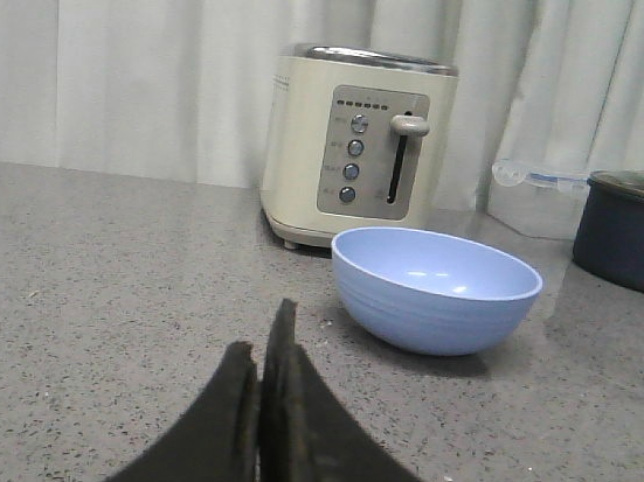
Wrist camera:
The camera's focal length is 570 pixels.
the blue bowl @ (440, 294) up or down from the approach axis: down
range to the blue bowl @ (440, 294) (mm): 316
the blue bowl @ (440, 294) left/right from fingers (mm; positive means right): 96
